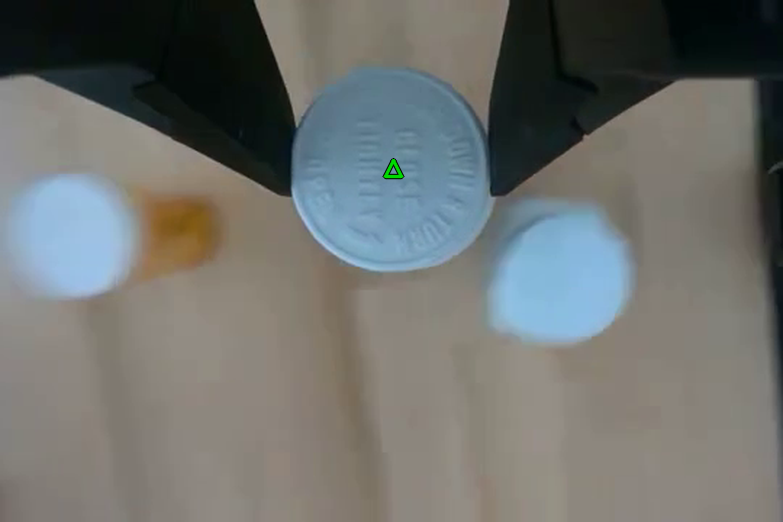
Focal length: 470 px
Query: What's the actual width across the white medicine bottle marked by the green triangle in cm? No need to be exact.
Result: 4 cm.
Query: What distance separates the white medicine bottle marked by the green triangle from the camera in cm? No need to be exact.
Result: 9 cm.
